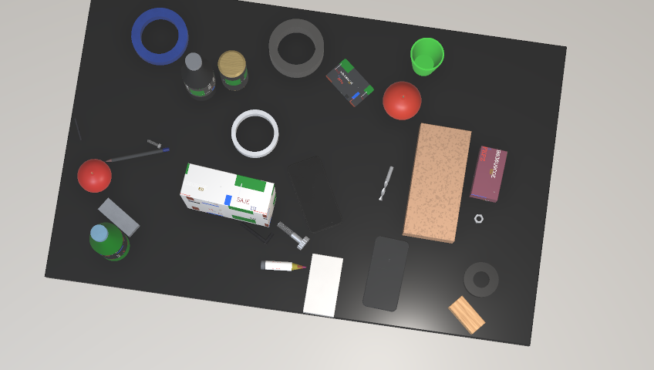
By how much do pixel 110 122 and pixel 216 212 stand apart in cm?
28.6

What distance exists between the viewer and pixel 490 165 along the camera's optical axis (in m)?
3.058

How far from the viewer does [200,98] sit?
3079 mm

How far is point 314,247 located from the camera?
306.7 centimetres

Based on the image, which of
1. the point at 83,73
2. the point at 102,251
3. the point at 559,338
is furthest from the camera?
the point at 559,338

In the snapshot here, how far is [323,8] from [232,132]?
819 mm

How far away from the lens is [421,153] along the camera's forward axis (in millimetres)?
3047

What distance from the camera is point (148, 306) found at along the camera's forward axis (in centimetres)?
369.7

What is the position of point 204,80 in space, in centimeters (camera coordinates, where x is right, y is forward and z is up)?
(-23.1, 295.9, 19.7)

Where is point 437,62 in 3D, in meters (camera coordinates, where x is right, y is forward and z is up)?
(0.217, 3.070, 0.239)

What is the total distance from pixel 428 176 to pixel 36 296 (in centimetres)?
113.3

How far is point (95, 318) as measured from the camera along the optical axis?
369.1 cm

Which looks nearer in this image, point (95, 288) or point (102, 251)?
point (102, 251)

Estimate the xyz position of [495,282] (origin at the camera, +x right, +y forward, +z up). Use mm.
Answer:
(327, 3042, -189)

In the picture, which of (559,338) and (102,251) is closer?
(102,251)

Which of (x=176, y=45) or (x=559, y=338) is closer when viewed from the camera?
(x=176, y=45)

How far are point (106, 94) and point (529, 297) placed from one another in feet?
3.033

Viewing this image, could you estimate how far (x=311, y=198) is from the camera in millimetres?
3072

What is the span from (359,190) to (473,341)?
0.761 m

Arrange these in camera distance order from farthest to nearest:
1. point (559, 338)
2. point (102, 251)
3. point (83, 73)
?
point (559, 338), point (83, 73), point (102, 251)

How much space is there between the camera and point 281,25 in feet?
10.103

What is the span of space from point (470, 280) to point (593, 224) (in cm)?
78.5

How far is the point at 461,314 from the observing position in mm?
3018
